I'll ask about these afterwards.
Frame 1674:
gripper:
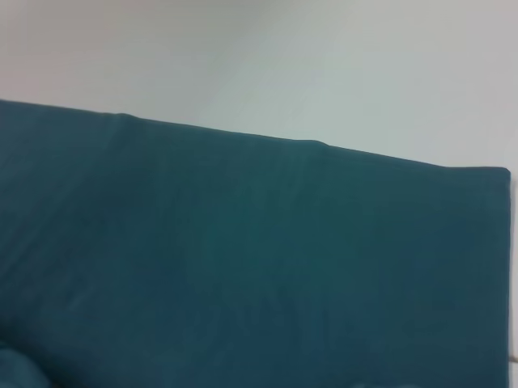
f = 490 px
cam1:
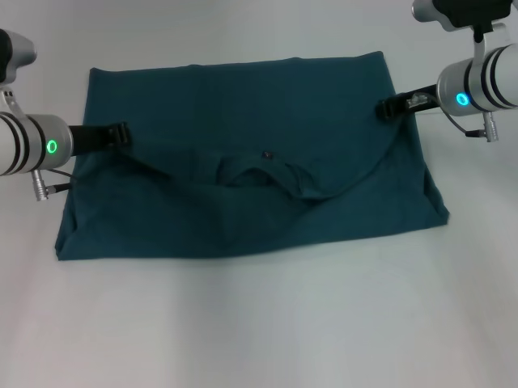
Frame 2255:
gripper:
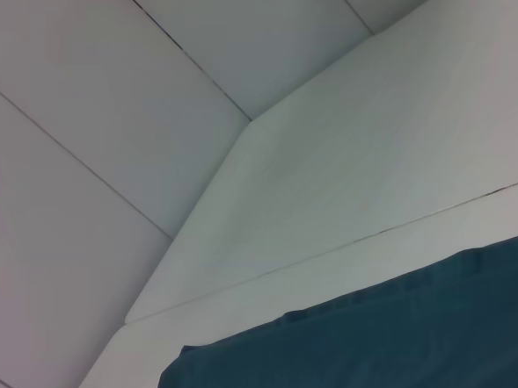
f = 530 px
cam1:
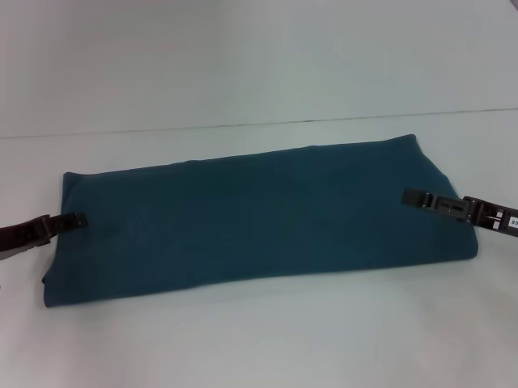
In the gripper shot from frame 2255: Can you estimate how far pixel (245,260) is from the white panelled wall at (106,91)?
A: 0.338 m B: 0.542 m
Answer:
B
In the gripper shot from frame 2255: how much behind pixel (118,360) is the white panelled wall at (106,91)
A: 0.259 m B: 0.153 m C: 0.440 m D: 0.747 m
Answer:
A
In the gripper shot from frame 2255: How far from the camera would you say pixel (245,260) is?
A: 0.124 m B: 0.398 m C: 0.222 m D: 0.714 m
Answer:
D
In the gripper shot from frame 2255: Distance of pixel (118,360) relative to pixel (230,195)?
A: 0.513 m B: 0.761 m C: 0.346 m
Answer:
C
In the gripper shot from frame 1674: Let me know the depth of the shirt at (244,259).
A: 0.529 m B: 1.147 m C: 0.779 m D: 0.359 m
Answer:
D
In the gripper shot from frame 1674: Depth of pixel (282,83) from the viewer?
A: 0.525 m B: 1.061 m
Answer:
A
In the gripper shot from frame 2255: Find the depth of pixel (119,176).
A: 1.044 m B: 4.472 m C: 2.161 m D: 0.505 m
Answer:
A
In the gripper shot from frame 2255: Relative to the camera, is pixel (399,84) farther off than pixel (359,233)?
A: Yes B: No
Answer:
A
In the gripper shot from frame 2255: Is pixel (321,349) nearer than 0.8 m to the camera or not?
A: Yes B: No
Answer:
A
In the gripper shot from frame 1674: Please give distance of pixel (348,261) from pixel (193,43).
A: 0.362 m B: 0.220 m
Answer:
A
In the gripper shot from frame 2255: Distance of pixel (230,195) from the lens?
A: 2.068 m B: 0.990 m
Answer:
B
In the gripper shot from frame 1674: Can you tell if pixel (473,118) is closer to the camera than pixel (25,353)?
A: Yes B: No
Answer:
B
